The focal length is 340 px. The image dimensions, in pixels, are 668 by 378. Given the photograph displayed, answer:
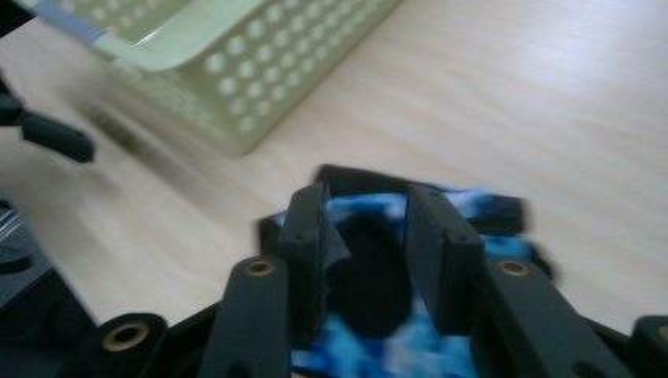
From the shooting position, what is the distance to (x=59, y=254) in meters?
0.212

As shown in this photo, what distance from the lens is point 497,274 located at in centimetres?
6.8

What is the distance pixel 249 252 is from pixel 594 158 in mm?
198

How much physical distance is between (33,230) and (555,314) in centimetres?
28.8

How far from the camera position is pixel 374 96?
9.30 inches

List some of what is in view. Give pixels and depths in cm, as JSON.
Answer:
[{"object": "cloth", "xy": [371, 347], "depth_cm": 13.6}]

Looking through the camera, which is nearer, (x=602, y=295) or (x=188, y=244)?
(x=602, y=295)

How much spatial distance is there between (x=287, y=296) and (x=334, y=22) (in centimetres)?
21.2

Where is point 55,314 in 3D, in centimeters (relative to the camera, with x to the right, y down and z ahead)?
(-26.8, 12.0, 32.9)

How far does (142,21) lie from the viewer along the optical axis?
1.019 ft

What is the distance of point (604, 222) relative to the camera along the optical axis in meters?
0.169

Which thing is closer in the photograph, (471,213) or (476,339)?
(476,339)

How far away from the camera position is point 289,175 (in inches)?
8.41

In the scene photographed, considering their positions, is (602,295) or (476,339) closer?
(476,339)

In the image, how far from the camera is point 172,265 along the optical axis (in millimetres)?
195

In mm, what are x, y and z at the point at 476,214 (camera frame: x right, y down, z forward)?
(66, 11, 155)

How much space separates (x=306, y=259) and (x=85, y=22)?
204mm

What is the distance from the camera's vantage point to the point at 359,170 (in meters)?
0.203
